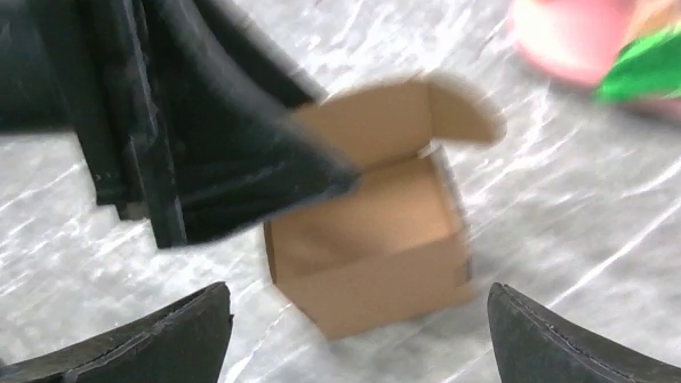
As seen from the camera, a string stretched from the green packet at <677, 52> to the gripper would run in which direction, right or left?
Left
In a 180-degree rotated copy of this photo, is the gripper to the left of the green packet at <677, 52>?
No
